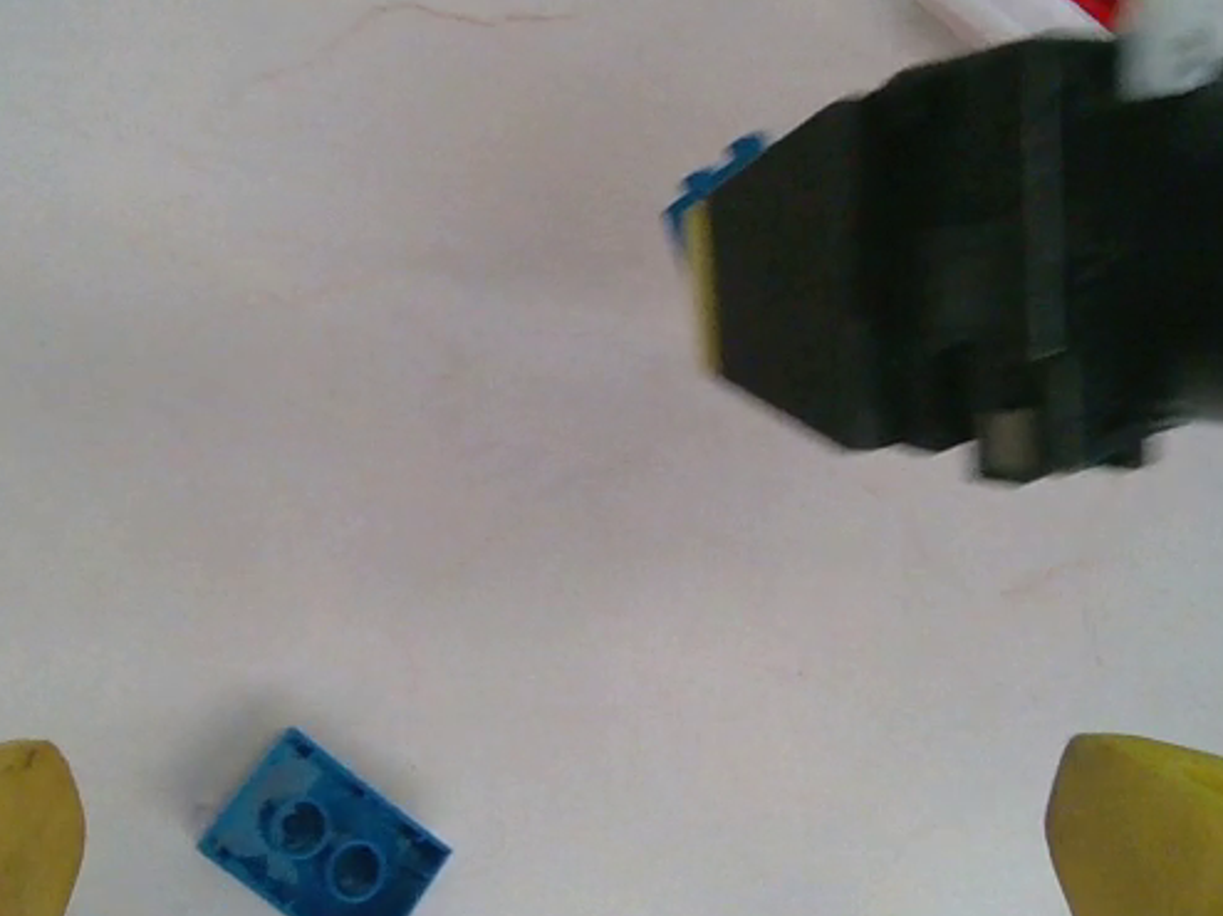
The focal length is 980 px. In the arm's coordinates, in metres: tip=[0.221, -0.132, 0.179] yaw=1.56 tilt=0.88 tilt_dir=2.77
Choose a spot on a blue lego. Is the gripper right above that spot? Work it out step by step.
Blue lego: pixel (305, 835)
Where the gripper would land: (315, 790)
Gap right in the picture ≈ -0.001 m
Gap up in the picture ≈ -0.010 m
Picture right, in the arm's axes = (cos(yaw), sin(yaw)) = (cos(1.56), sin(1.56)) = (0.011, 1.000)
Picture up, in the arm's axes = (-sin(yaw), cos(yaw)) = (-1.000, 0.011)
Move = gap right · picture right + gap up · picture up = -0.001 · (0.011, 1.000) + (-0.010) · (-1.000, 0.011) = (0.010, -0.001) m
New position = tip + move = (0.221, -0.132) + (0.010, -0.001) = (0.231, -0.133) m
Distance to move = √(0.010² + (-0.001)²) = 0.010 m
Lined up (within 0.02 m)? 0.010 < 0.02, so yes
